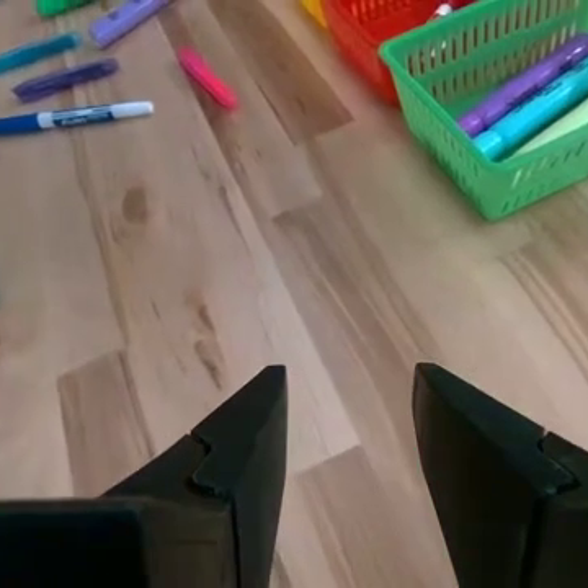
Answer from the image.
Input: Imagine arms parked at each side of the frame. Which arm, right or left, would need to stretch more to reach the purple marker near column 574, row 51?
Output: left
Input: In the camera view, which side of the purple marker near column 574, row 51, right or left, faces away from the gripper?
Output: right
